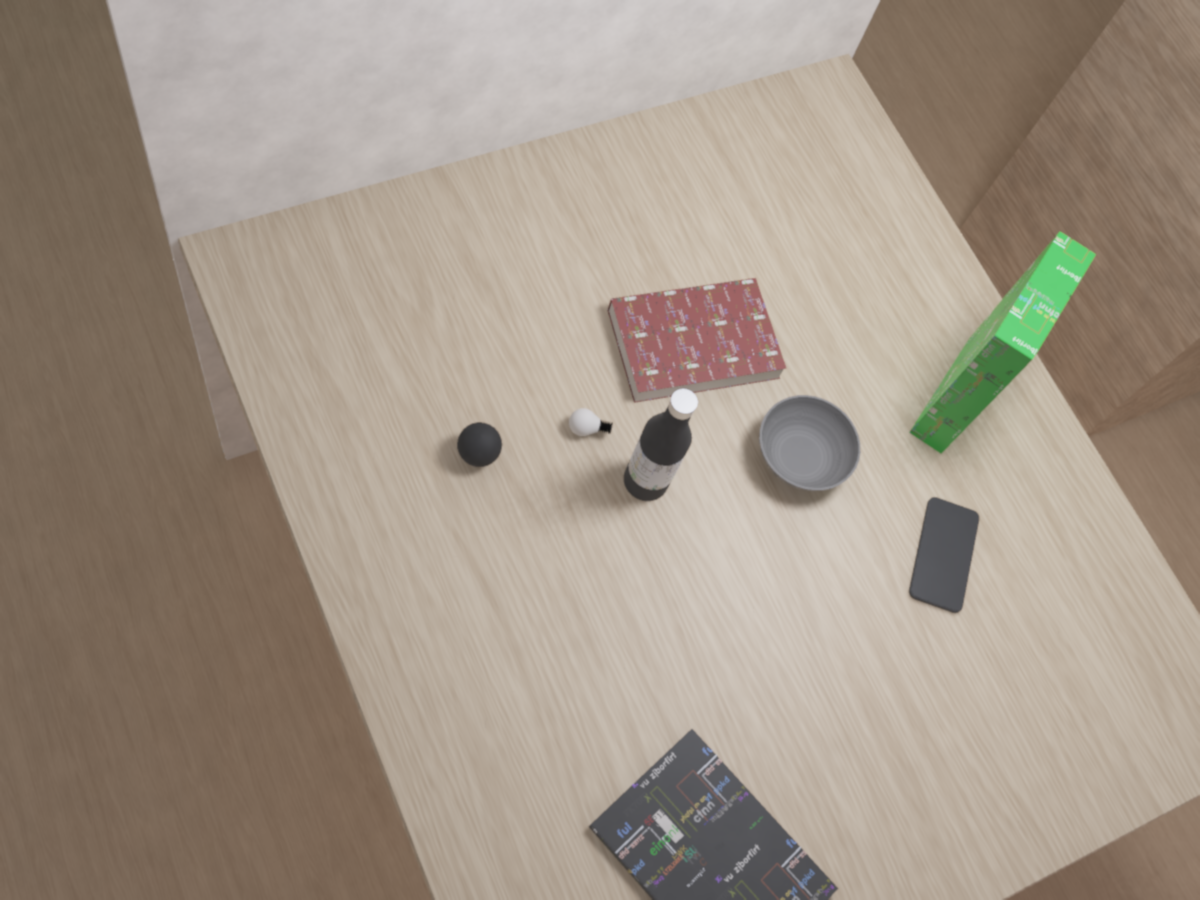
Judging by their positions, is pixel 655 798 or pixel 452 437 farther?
pixel 452 437

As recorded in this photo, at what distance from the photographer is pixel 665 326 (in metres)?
1.740

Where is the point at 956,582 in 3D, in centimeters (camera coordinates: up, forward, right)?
(-17.1, 167.8, 46.1)

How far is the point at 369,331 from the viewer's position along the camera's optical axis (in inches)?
67.04

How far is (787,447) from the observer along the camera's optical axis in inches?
67.91

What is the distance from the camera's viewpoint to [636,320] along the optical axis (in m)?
1.737

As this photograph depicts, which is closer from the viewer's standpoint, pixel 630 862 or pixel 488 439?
pixel 630 862

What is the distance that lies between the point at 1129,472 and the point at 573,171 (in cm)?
144.6

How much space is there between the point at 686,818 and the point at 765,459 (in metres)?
0.461

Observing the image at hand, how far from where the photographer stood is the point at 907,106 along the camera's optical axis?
296.7 cm

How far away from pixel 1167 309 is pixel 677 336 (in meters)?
1.081

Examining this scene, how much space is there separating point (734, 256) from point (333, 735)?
3.453 ft

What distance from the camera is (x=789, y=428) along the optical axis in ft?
5.688

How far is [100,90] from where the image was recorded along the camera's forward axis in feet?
8.680

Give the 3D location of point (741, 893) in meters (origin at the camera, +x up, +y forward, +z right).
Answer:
(-0.502, 1.469, 0.160)

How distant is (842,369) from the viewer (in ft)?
5.883

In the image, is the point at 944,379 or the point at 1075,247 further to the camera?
the point at 944,379
